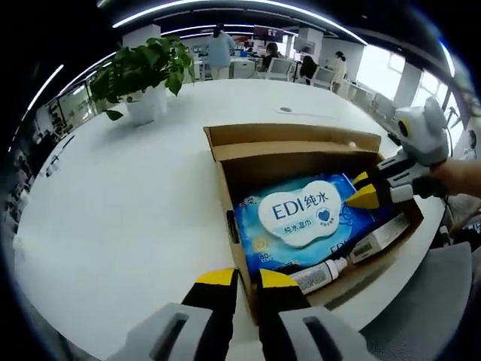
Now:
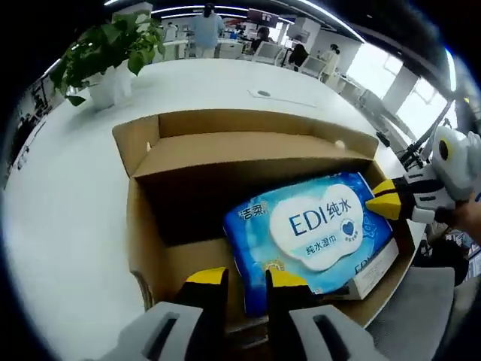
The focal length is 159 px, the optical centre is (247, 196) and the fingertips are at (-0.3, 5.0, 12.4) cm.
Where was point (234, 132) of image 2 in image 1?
[264, 142]
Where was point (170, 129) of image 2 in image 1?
[219, 139]
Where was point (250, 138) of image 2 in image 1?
[276, 145]
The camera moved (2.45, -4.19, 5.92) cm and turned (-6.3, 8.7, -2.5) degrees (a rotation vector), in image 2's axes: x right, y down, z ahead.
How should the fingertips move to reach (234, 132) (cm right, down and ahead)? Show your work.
Same point in image 1: (264, 142)
Lens distortion: too large to triangulate
Depth ≈ 23.2 cm
Right of the camera ≈ -2.1 cm
Down from the camera ≈ -9.9 cm
From the fingertips = (right, down, depth) - fingertips = (-2.1, -9.9, 23.2) - (-0.3, 5.0, 12.4) = (-1.8, -14.9, 10.8) cm
Between the fingers? no
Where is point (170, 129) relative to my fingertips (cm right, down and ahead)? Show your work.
Same point in image 1: (219, 139)
Lens distortion: too large to triangulate
Depth ≈ 20.2 cm
Right of the camera ≈ -11.5 cm
Down from the camera ≈ -9.9 cm
From the fingertips = (right, down, depth) - fingertips = (-11.5, -9.9, 20.2) - (-0.3, 5.0, 12.4) = (-11.2, -14.9, 7.8) cm
Between the fingers? no
